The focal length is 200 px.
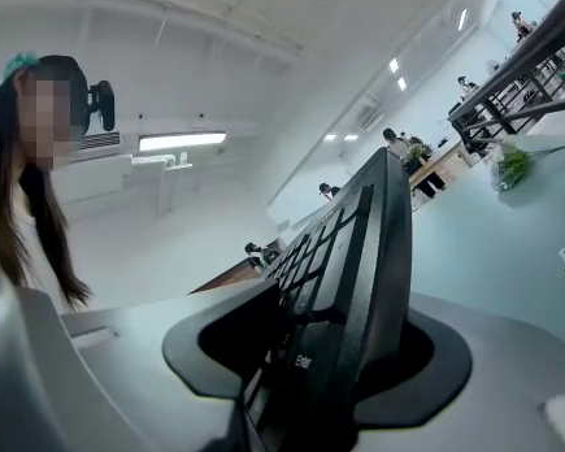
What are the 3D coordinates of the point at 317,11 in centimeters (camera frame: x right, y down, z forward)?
(36.3, -308.6, 177.8)

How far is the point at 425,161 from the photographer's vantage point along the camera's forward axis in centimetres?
192.1

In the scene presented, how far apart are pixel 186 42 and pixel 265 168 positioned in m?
2.49

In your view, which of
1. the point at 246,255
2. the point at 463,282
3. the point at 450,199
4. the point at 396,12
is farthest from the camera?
the point at 246,255

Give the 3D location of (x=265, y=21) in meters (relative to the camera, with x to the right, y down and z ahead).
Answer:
(-0.331, -2.402, 1.603)

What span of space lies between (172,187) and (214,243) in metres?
1.15

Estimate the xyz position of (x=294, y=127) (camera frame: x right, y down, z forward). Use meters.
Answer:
(0.157, -1.611, 2.973)

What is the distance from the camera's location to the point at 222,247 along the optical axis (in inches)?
134.43

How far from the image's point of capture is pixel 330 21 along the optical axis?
1.84 m

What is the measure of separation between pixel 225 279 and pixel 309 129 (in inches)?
108.31

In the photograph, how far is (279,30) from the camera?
5.986 ft

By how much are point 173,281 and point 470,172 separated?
3.44 metres

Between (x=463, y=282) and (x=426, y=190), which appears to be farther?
(x=426, y=190)

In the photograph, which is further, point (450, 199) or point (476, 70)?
point (476, 70)

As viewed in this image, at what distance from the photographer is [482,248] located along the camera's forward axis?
11.53 inches

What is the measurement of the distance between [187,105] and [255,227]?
95.30 inches

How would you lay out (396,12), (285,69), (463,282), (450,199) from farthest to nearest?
(285,69) > (396,12) > (450,199) > (463,282)

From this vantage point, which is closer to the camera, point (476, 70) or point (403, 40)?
point (403, 40)

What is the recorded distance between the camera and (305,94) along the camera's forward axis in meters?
2.59

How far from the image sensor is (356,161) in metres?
6.34

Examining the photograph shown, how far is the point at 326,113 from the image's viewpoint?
2.53 m

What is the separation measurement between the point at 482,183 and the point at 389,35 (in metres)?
2.61

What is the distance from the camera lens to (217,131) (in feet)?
8.11
